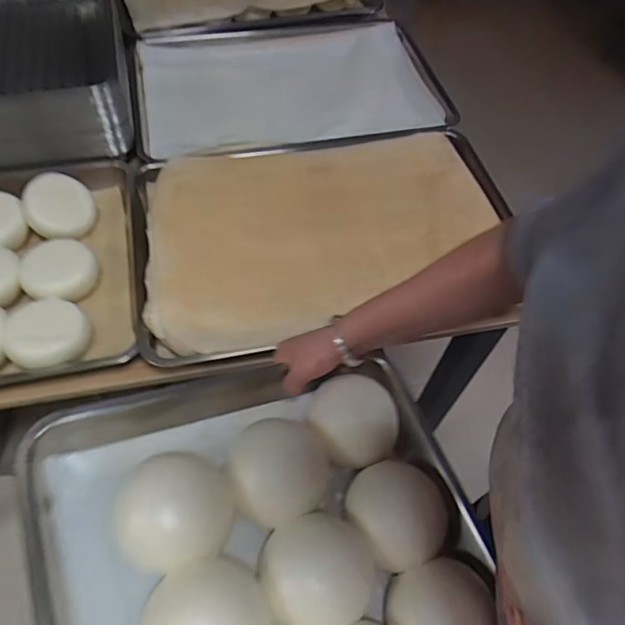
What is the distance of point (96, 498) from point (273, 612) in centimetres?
18.4

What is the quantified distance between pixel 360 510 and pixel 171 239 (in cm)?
44.8

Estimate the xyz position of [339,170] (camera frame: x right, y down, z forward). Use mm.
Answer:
(44, -231, 840)

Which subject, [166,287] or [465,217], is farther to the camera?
[465,217]

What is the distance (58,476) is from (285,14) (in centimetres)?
103.8

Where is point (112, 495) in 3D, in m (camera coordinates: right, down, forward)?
(-0.180, 0.165, 0.467)

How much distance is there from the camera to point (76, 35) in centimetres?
97.1

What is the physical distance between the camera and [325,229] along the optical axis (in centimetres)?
76.3

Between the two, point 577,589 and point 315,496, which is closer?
point 577,589

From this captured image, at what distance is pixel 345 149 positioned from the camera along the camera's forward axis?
884 millimetres

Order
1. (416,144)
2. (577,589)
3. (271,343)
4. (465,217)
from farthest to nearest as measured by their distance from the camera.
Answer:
(416,144) → (465,217) → (271,343) → (577,589)

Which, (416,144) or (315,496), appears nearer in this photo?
(315,496)

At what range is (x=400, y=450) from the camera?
0.58 meters

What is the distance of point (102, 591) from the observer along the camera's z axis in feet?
1.36

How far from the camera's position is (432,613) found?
472mm

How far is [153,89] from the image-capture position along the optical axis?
1008 mm

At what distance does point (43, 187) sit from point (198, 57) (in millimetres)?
470

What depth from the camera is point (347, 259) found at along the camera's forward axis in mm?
753

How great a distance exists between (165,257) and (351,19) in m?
0.77

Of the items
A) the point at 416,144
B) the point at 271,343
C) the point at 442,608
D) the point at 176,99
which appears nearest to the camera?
the point at 442,608

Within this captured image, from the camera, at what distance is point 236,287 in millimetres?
705

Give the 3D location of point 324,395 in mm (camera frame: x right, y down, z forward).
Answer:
(13, 90, 561)

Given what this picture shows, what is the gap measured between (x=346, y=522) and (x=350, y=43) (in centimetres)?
100.8
